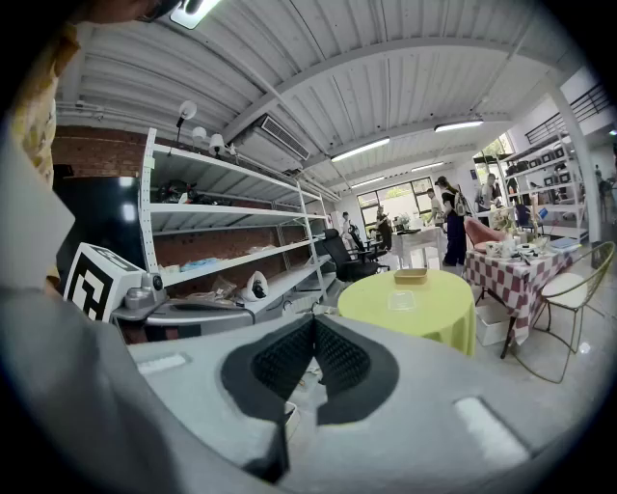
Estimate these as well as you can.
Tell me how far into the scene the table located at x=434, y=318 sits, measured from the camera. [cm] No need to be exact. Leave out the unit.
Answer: 36
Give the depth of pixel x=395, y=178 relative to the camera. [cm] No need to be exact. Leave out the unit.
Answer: 525
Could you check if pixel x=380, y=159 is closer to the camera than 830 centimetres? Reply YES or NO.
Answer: YES
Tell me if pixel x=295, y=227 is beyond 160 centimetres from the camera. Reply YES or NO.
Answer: YES
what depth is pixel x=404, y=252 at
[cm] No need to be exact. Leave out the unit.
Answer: 200
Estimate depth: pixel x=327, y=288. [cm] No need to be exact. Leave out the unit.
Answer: 282
